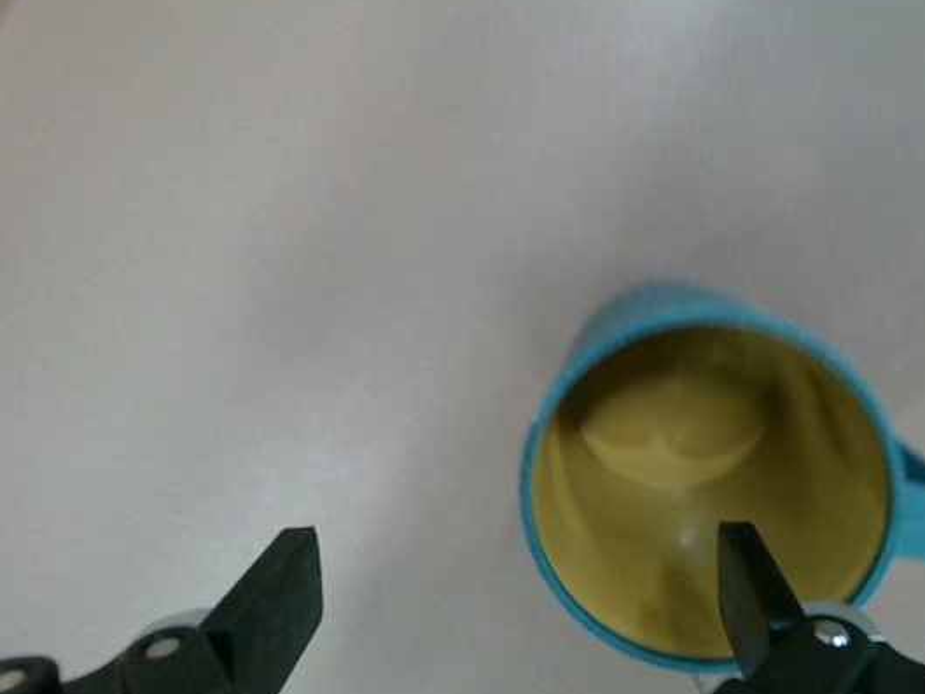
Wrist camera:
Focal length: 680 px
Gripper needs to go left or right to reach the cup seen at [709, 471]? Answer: Right
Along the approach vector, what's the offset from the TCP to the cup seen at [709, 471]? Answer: Around 2.6 inches
